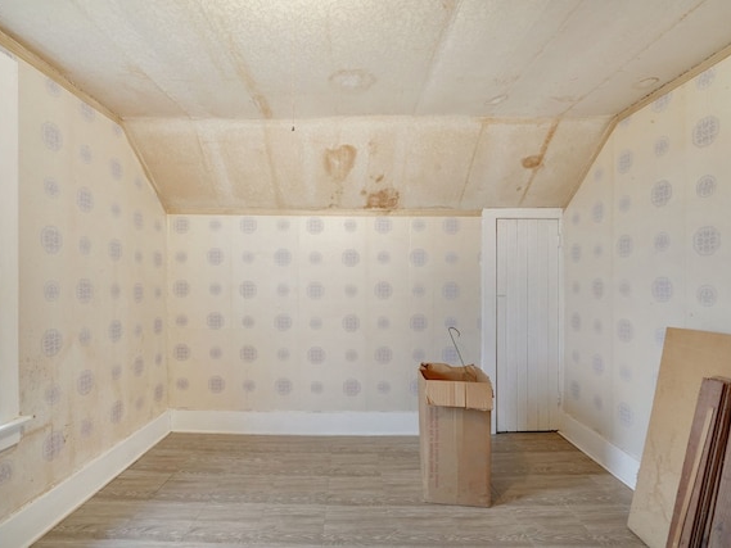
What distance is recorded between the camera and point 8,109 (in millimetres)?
1349

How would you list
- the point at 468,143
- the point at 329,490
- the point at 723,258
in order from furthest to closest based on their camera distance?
1. the point at 468,143
2. the point at 329,490
3. the point at 723,258

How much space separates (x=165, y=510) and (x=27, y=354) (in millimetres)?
983

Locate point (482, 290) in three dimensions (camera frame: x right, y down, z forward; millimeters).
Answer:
(877, 127, 2624)

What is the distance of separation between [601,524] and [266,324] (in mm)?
2241

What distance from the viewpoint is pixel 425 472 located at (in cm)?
179

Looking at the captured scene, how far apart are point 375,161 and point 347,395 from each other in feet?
5.70

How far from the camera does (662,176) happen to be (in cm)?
183

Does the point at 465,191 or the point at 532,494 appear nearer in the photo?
the point at 532,494

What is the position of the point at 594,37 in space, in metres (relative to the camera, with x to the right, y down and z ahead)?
(0.94, -0.97, 1.45)

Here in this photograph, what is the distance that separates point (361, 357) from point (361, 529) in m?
1.18

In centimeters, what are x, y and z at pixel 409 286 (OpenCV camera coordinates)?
(33, 10, 263)

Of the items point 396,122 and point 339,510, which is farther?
point 396,122

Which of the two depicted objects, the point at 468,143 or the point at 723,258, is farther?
the point at 468,143

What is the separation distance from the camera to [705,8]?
1313 millimetres

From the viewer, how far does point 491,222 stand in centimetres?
264

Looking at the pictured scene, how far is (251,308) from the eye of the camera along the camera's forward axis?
259cm

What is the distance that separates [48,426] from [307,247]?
5.73ft

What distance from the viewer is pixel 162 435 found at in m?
2.43

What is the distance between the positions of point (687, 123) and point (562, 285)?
4.11ft

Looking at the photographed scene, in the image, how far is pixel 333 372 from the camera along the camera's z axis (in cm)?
262

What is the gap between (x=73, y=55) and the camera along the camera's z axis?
4.87ft

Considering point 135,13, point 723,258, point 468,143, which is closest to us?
point 135,13
